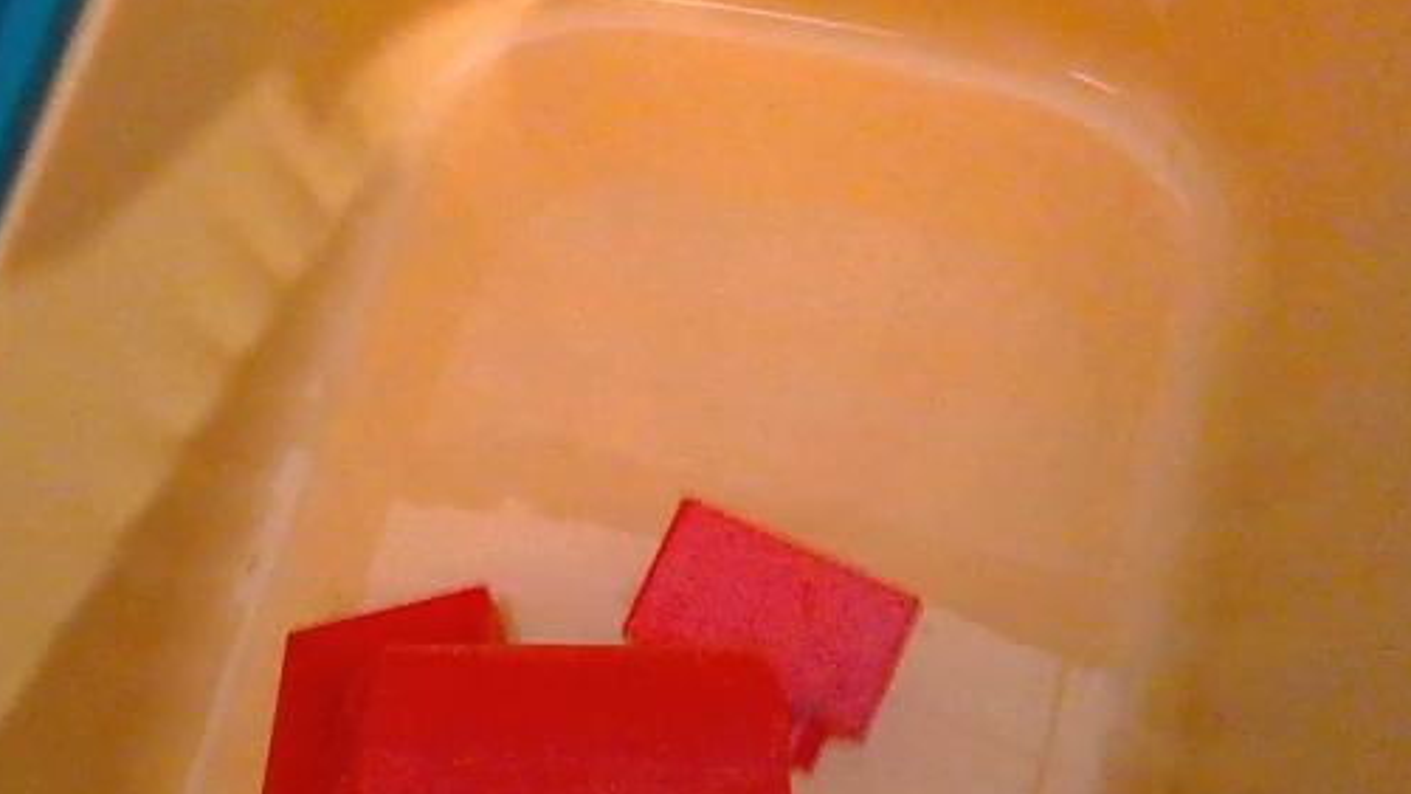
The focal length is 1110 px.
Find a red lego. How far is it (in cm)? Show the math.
Pixel: (730, 587)
Opposite edges: (644, 588), (884, 693)
Apparent size = √((884 - 644)² + (693 - 588)²) = 262 px
Actual size ≈ 3.1 cm
Distance from the camera = focal length · actual size / apparent size = 1110 · 3.1 / 262 = 13.1 cm
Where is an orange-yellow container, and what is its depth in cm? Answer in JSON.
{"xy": [970, 221], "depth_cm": 17.3}
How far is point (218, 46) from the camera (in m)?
0.146
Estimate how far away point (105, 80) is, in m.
0.130
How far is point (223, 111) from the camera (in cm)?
15.1
